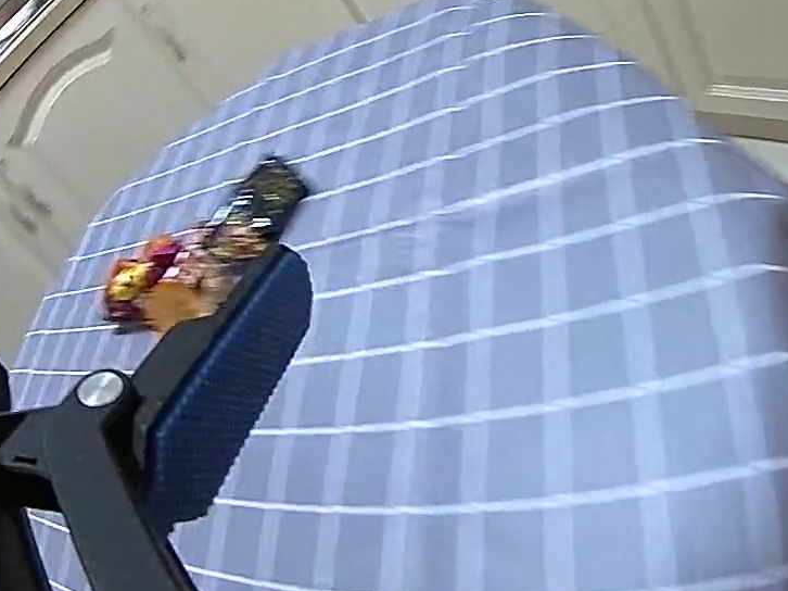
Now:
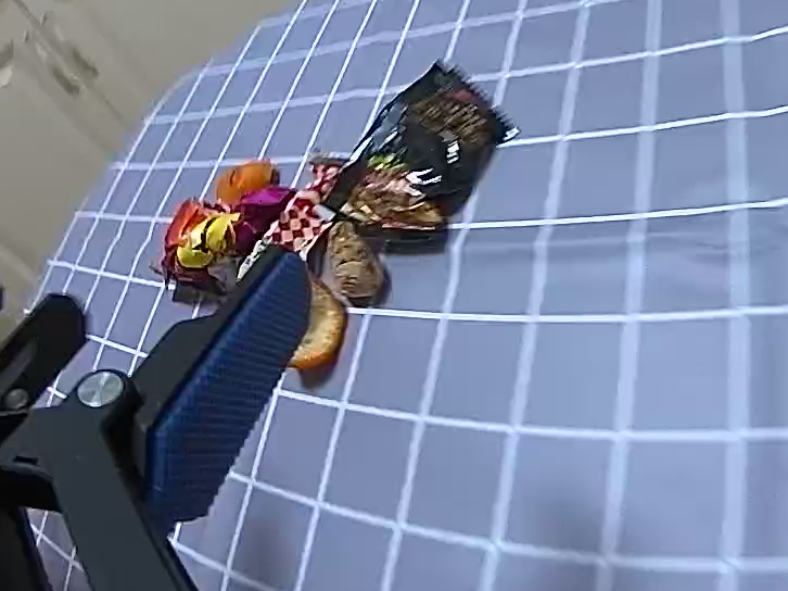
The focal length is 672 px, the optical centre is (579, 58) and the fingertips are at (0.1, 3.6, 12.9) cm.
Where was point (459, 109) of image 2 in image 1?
[281, 180]
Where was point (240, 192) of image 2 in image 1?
[153, 252]
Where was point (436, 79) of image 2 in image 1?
[268, 164]
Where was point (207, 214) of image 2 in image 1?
[131, 265]
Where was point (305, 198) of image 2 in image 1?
[191, 250]
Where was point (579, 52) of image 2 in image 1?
[357, 135]
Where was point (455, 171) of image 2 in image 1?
[277, 218]
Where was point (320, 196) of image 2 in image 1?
[201, 246]
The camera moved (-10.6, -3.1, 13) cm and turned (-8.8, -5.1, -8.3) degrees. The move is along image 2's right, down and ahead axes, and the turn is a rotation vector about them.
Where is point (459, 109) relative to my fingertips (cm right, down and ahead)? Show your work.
Match in image 1: (281, 180)
Lens distortion: too large to triangulate
Depth ≈ 27.3 cm
Right of the camera = (x − centre x) × depth / focal length = (459 − 579) × 27.3 / 672 = -4.9 cm
Down from the camera = (y − centre y) × depth / focal length = (109 − 58) × 27.3 / 672 = 2.1 cm
Offset = (right, down, depth) − fingertips = (-4.9, 2.1, 27.3) − (0.1, 3.6, 12.9) = (-5.0, -1.5, 14.4) cm
If I closed now, would that point be between the fingertips? no
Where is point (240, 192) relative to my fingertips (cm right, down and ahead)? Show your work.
Match in image 1: (153, 252)
Lens distortion: too large to triangulate
Depth ≈ 27.8 cm
Right of the camera ≈ -15.7 cm
Down from the camera ≈ 6.2 cm
Offset = (right, down, depth) − fingertips = (-15.7, 6.2, 27.8) − (0.1, 3.6, 12.9) = (-15.8, 2.6, 14.9) cm
If I closed now, would that point be between the fingertips? no
